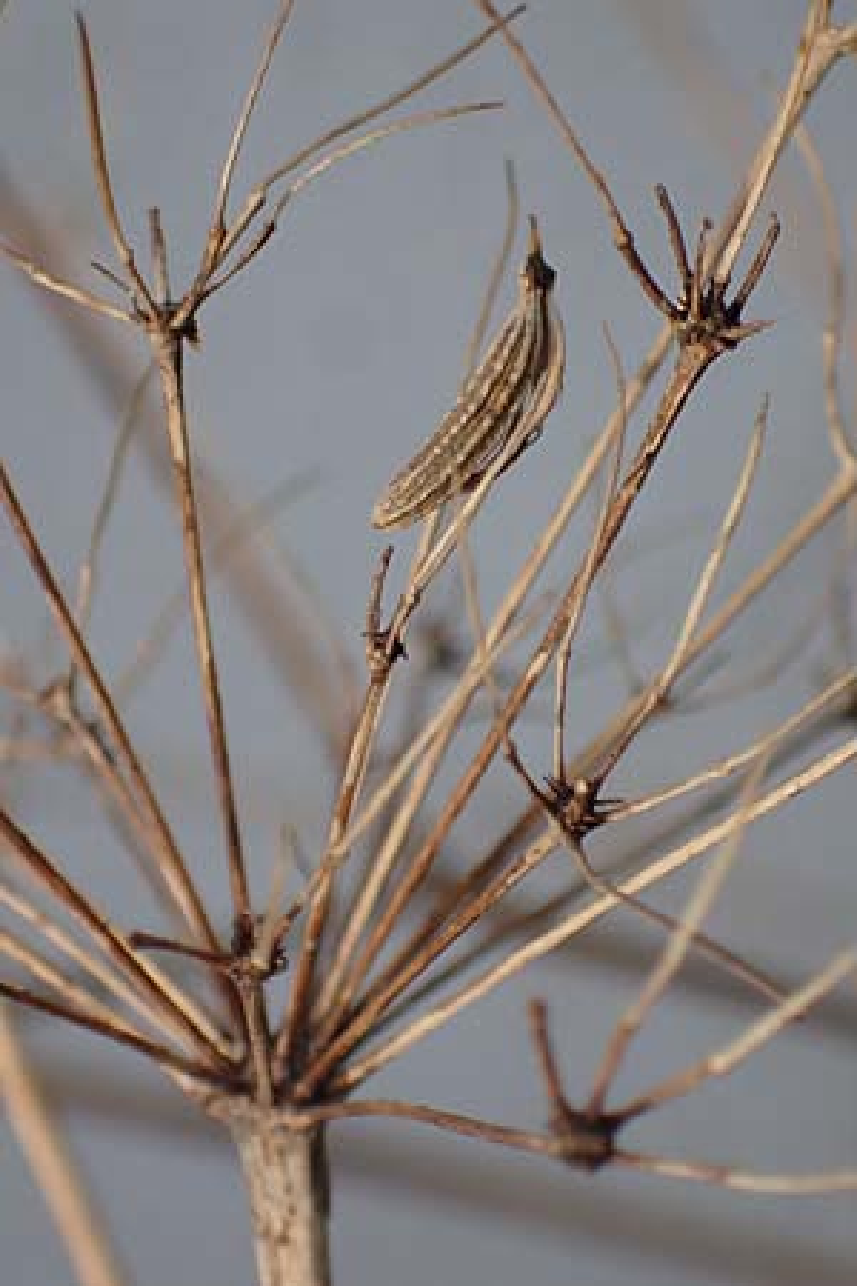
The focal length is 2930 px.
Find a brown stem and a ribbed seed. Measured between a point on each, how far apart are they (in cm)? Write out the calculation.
Brown stem: pixel (201, 607), depth ≈ 6.3 cm
Ribbed seed: pixel (489, 404), depth ≈ 6.0 cm
Offset in the image plane ≈ 0.7 cm
Depth offset = 6.3 - 6.0 = 0.3 cm
Total distance = sqrt(offset in the image plane^2 + depth offset^2) = sqrt(0.7^2 + 0.3^2) = 0.8 cm
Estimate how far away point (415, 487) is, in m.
0.06
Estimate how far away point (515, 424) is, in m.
0.06
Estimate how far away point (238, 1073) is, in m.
0.07
